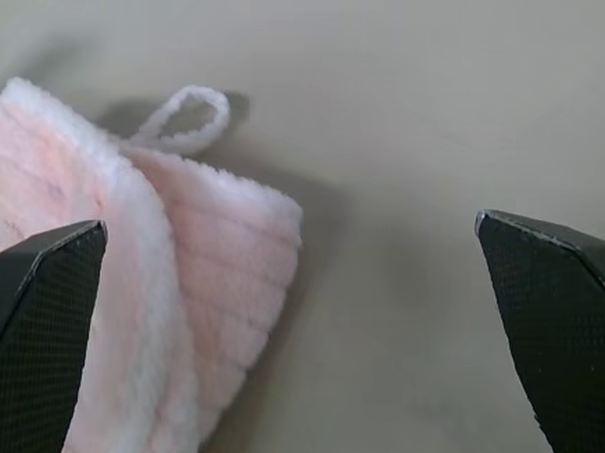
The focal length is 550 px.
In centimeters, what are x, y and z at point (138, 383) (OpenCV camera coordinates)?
(-3.5, 3.3, 11.6)

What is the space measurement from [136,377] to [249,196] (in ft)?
0.198

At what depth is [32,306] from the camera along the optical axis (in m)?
0.066

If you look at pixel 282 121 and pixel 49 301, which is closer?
pixel 49 301

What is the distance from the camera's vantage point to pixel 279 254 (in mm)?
150

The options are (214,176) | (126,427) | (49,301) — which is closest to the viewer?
(49,301)

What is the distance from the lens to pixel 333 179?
0.177 metres

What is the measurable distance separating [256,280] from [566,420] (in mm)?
82

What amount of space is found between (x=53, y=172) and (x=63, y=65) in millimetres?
131

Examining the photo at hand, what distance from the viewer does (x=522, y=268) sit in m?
0.091

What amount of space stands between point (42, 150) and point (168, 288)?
0.277 feet

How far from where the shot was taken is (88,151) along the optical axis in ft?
0.466

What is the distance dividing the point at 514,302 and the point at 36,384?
7.3 cm

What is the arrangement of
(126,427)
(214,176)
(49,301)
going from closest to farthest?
1. (49,301)
2. (126,427)
3. (214,176)

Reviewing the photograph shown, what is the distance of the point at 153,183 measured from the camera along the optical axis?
6.32 inches

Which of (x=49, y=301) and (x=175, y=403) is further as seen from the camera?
(x=175, y=403)

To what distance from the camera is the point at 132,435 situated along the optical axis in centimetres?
11.7

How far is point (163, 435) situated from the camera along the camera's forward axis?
0.392ft

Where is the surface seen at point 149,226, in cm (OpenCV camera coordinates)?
(-3.6, 0.0, 12.8)

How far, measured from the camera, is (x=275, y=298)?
0.150 metres

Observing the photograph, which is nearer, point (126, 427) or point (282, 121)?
point (126, 427)

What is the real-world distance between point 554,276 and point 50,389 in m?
0.071

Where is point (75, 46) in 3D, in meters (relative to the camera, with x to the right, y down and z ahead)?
(-0.120, -0.095, 0.276)
